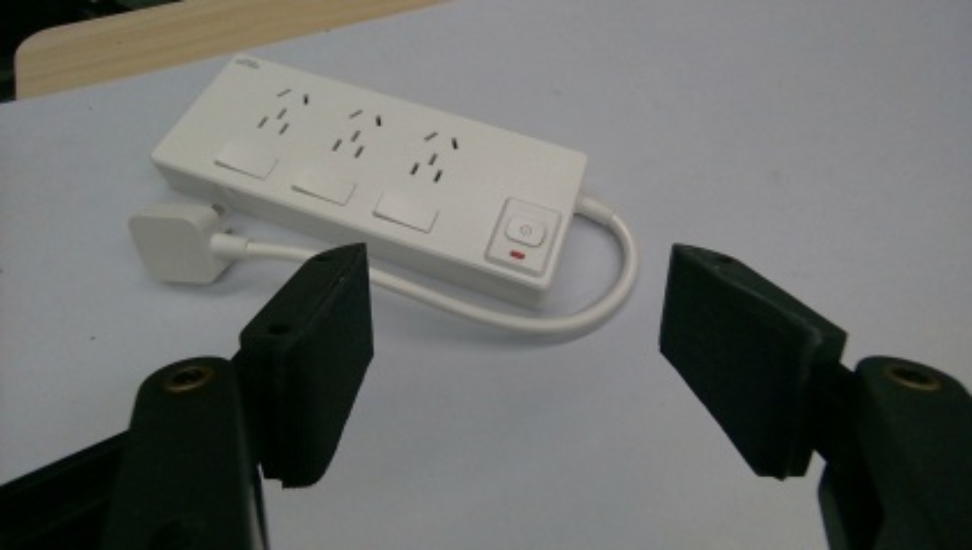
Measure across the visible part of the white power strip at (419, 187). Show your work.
Physical size ≈ 21.2 cm
Edge pixels: (186, 115), (565, 233)
Size in the image = √((565 − 186)² + (233 − 115)²) = 397 px
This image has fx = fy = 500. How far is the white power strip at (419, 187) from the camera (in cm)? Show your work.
Depth = focal length × physical size / size in the image = 500 × 21.2 / 397 = 26.7 cm
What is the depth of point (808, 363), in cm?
7.2
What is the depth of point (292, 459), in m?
0.075
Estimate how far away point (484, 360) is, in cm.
23.6
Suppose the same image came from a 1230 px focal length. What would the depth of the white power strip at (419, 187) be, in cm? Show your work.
Depth = focal length × physical size / size in the image = 1230 × 21.2 / 397 = 65.7 cm
